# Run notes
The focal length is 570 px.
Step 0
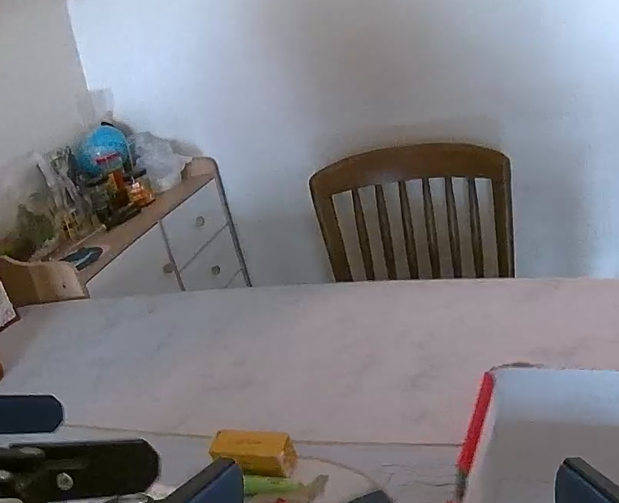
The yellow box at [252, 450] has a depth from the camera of 0.467 m.
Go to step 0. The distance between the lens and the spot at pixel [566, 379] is 0.345 m.
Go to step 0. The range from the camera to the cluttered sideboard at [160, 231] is 1.245 m.
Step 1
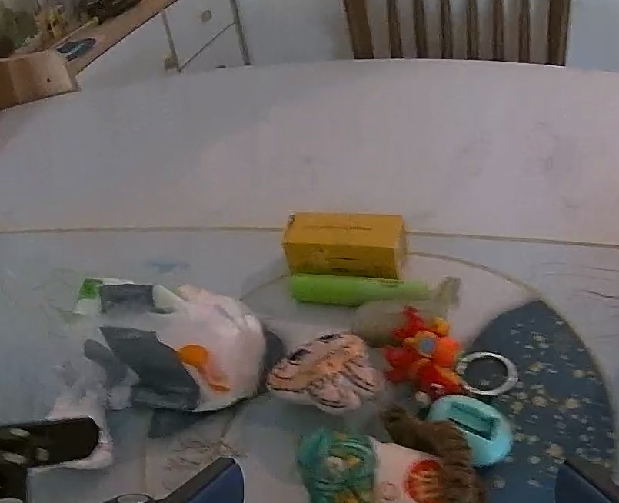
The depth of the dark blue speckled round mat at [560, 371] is 0.271 m.
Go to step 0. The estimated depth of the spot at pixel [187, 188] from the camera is 1.410 m.
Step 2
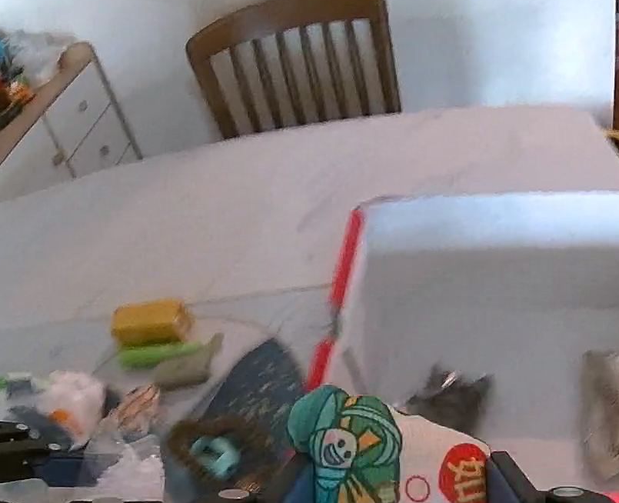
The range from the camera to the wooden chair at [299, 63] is 1.275 m.
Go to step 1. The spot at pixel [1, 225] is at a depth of 0.523 m.
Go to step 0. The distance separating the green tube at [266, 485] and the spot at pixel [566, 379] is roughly 0.254 m.
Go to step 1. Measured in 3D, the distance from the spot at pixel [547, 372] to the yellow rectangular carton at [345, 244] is 0.134 m.
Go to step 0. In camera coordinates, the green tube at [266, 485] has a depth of 0.445 m.
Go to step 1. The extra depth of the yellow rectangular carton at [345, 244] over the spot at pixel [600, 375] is 0.070 m.
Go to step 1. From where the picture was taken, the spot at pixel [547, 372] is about 0.272 m away.
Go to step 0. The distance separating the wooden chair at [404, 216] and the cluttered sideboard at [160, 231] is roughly 0.553 m.
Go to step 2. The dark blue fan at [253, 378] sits 0.452 m from the camera.
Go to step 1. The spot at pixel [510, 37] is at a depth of 1.067 m.
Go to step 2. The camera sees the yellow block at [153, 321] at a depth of 0.492 m.
